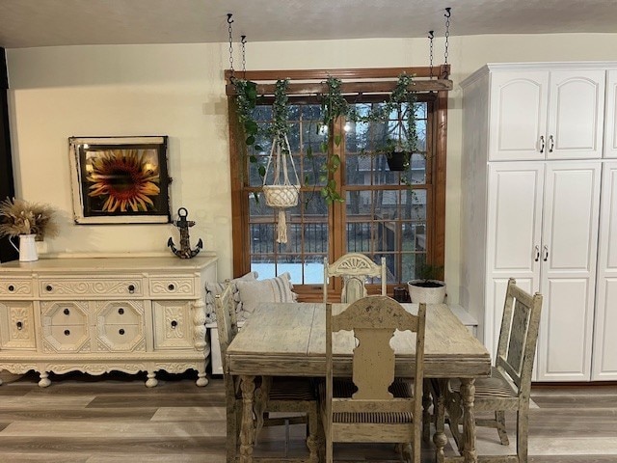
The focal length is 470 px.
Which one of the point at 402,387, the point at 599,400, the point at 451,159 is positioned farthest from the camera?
the point at 451,159

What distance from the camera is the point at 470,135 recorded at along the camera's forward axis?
363 centimetres

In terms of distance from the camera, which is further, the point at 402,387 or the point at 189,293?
the point at 189,293

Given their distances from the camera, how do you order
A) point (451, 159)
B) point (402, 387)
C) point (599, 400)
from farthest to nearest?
point (451, 159), point (599, 400), point (402, 387)

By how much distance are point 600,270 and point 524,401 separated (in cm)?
151

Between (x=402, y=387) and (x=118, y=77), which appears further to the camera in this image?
(x=118, y=77)

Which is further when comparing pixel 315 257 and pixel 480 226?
pixel 315 257

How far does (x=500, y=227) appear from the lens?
3336 mm

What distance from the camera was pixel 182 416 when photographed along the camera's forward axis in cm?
312

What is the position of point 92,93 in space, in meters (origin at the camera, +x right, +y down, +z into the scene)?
(-1.80, -1.15, 3.88)

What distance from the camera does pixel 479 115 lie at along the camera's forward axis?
344cm

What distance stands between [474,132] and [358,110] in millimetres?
944

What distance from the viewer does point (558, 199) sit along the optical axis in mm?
3297

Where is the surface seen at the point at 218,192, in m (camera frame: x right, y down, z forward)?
(-0.76, -0.33, 3.96)

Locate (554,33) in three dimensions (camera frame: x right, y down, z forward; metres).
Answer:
(1.96, -1.57, 3.71)

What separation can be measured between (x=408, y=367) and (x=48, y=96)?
361cm

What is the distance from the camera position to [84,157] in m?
3.90

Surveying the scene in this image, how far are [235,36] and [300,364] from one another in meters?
2.67

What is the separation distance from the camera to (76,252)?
4.01 m

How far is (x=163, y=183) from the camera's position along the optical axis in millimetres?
3918

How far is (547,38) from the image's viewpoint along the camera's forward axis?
12.2 feet

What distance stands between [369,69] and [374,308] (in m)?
2.52

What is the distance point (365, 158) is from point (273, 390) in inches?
86.7
